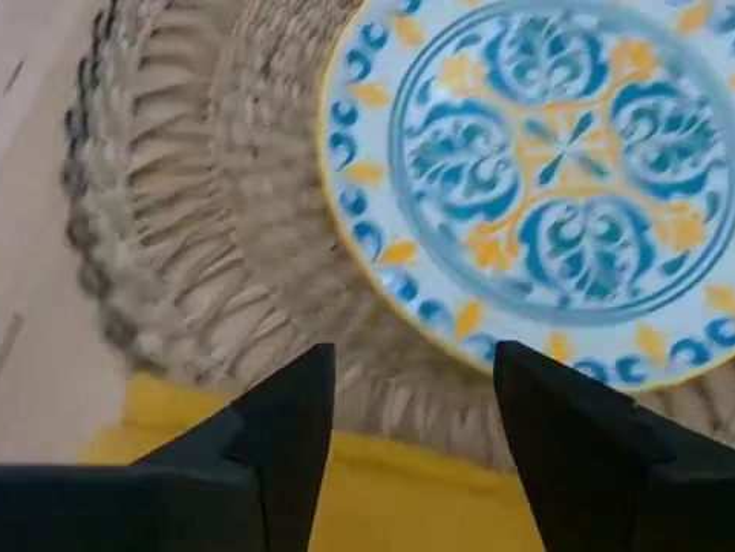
Give an estimate of the distance between the spot at 166,336 and the spot at 158,193.
[A] 3.2 cm [B] 6.3 cm
B
what is distance of the spot at 123,51 to the camera
[A] 12.7 cm [B] 6.9 cm [C] 23.3 cm [D] 3.8 cm
C
Depth to the spot at 236,354, please.
[A] 10.7 cm [B] 20.0 cm [C] 5.7 cm
B
Determine the distance from the spot at 270,66 to the spot at 123,51.
[A] 1.8 cm [B] 0.9 cm [C] 3.6 cm [D] 7.0 cm
D
In the actual world, the spot at 548,473 is how far from the spot at 236,354?
[A] 127.3 cm [B] 14.5 cm [C] 29.9 cm [D] 61.7 cm
B
Say the depth of the spot at 270,66.
[A] 38.4 cm [B] 23.0 cm
B
the depth at the spot at 166,336?
[A] 5.3 cm [B] 20.1 cm [C] 10.3 cm
B
Is the spot at 548,473 out past 4.2 cm from the camera?
[A] Yes [B] No
A
